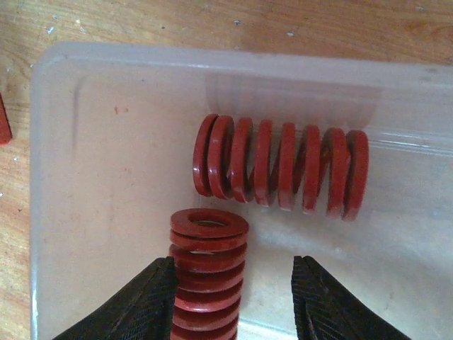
Can you confirm the large spring at pixel 282,168 lies to the right of the end effector? Answer: Yes.
Could you tell me the side and height adjustment to line the gripper up with the translucent bin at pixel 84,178? Answer: 75 millimetres left, 10 millimetres up.
What advance is still needed to bring the fingertips level with the translucent bin? Answer: Approximately 51 millimetres.
Estimate how far the narrower red spring at pixel 208,270 sits to the left or right of the gripper tips. Answer: 8 millimetres left.
The large spring at pixel 282,168: how far above or below the gripper axis, as the wrist camera sees it? Answer: 38 millimetres up.
